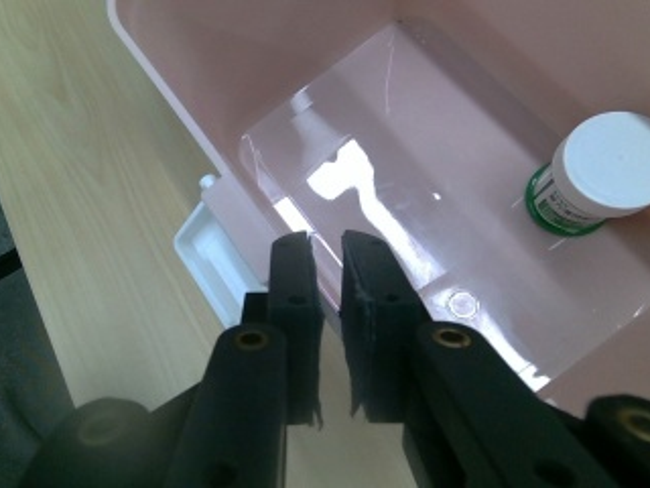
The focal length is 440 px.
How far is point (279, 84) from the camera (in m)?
0.254
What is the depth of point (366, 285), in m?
0.083
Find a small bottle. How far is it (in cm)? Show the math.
Location: (612, 169)
Edge pixels: (577, 127), (621, 214)
Apparent span = √((621 - 577)² + (214 - 127)²) = 97 px
True span ≈ 3.8 cm
Depth = focal length × true span / apparent span = 440 × 3.8 / 97 = 17.2 cm
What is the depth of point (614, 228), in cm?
21.6
